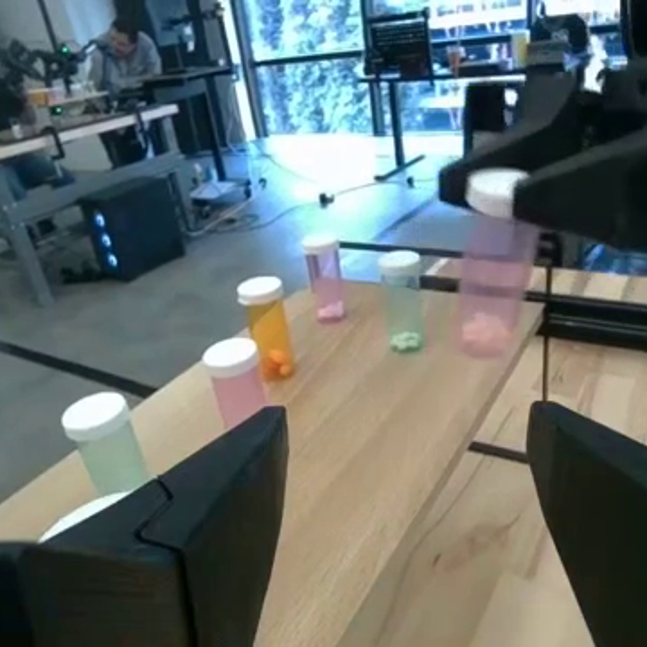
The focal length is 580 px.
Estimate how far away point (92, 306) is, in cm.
296.3
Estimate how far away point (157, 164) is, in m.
3.446
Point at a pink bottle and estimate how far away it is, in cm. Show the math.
Pixel: (232, 356)
Endpoints: (213, 389), (259, 373)
Apparent span = sqrt((259 - 213)**2 + (389 - 373)**2) = 49 px
Physical span ~ 2.3 cm
Distance = focal length * physical span / apparent span = 580 * 2.3 / 49 = 27.2 cm
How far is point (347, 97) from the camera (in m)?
4.758
